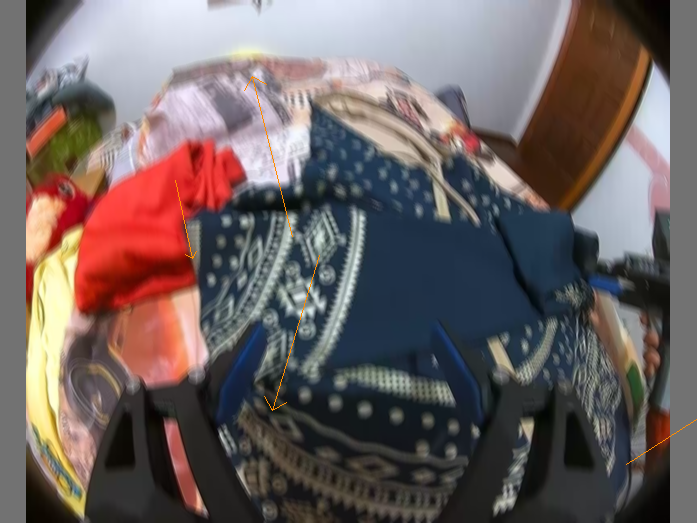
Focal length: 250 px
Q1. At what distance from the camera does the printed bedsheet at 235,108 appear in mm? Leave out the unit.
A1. 367

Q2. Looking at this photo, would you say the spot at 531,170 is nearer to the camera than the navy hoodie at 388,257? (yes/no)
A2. no

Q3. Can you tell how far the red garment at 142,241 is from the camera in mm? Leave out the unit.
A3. 182

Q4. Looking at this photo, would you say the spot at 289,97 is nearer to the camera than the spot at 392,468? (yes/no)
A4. no

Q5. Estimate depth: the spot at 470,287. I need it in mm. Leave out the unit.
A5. 204

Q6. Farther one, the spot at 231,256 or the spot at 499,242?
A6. spot at 499,242

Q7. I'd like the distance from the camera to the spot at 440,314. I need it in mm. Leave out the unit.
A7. 184

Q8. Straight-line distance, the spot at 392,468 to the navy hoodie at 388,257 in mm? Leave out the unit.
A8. 161

